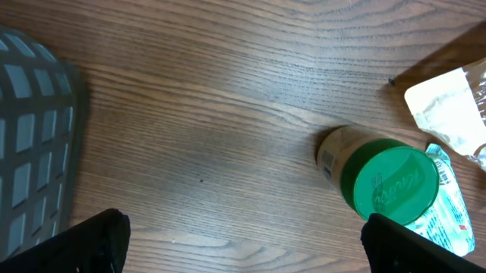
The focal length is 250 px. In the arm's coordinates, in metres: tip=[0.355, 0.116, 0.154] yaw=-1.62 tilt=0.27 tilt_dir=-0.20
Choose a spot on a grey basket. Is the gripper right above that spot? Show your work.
Grey basket: pixel (42, 87)
Where the gripper would land: (236, 139)
Offset right in the image ~ -0.127 m
Offset up in the image ~ 0.051 m
Image right, in the arm's axes = (cos(yaw), sin(yaw)) = (cos(-1.62), sin(-1.62)) = (-0.049, -0.999)
Image up, in the arm's axes = (-sin(yaw), cos(yaw)) = (0.999, -0.049)
Move = offset right * image right + offset up * image up = -0.127 * (-0.049, -0.999) + 0.051 * (0.999, -0.049) = (0.057, 0.124) m
Goal = tip + move = (0.355, 0.116) + (0.057, 0.124) = (0.412, 0.240) m
Distance to move = sqrt(0.057**2 + 0.124**2) = 0.136 m
Lined up (within 0.02 m)? 0.136 >= 0.02, so no
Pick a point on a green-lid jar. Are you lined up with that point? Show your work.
Green-lid jar: pixel (382, 173)
Where the gripper would land: (236, 139)
Offset right in the image ~ 0.105 m
Offset up in the image ~ -0.008 m
Image right, in the arm's axes = (cos(yaw), sin(yaw)) = (cos(-1.62), sin(-1.62)) = (-0.049, -0.999)
Image up, in the arm's axes = (-sin(yaw), cos(yaw)) = (0.999, -0.049)
Move = offset right * image right + offset up * image up = 0.105 * (-0.049, -0.999) + (-0.008) * (0.999, -0.049) = (-0.013, -0.105) m
Goal = tip + move = (0.355, 0.116) + (-0.013, -0.105) = (0.342, 0.011) m
Distance to move = sqrt((-0.013)**2 + (-0.105)**2) = 0.106 m
Lined up (within 0.02 m)? 0.106 >= 0.02, so no
